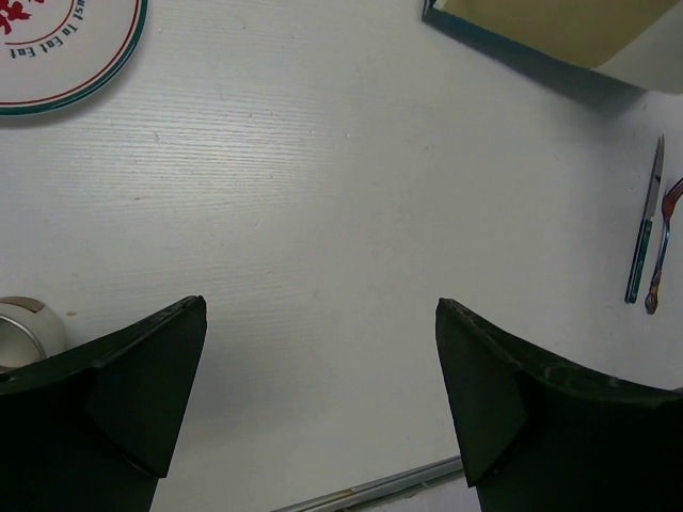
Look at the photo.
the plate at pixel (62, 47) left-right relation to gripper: left
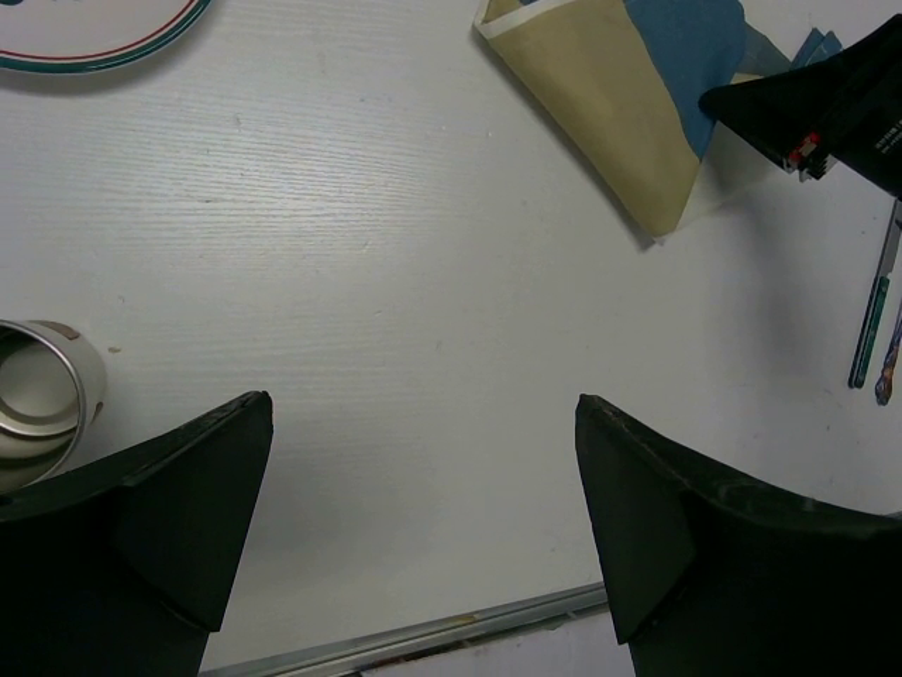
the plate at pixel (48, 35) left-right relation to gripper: left
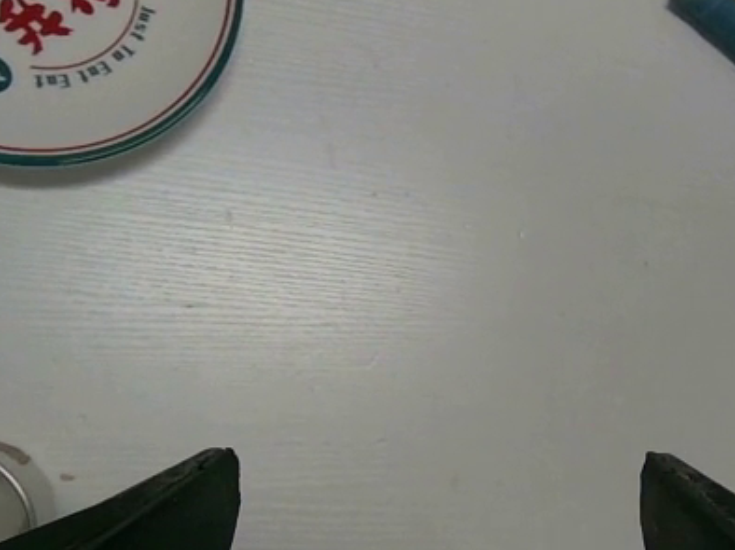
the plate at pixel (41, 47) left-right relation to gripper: left
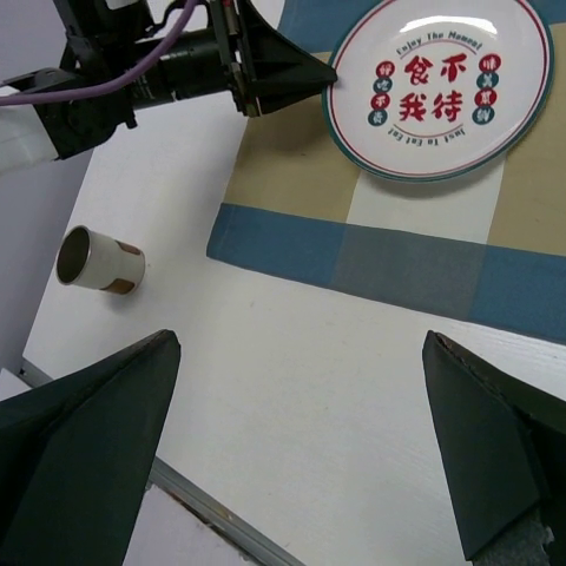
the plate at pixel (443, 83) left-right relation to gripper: right
